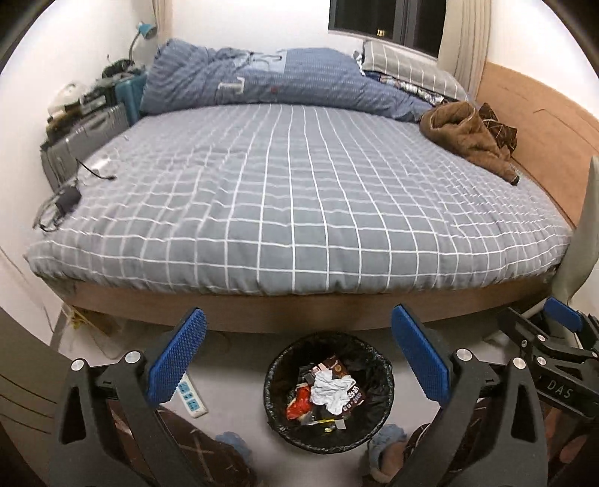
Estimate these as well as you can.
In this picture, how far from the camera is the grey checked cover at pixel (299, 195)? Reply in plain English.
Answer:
It's 398 mm away.
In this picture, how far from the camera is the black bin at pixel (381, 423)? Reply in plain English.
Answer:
About 347 mm from the camera.
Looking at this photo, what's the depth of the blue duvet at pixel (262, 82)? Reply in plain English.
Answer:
Roughly 843 mm from the viewpoint.
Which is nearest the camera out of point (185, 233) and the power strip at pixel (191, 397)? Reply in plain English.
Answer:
point (185, 233)
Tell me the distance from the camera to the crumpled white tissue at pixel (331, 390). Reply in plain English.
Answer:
Looks like 455 mm.
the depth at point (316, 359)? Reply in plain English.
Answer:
Its depth is about 553 mm.
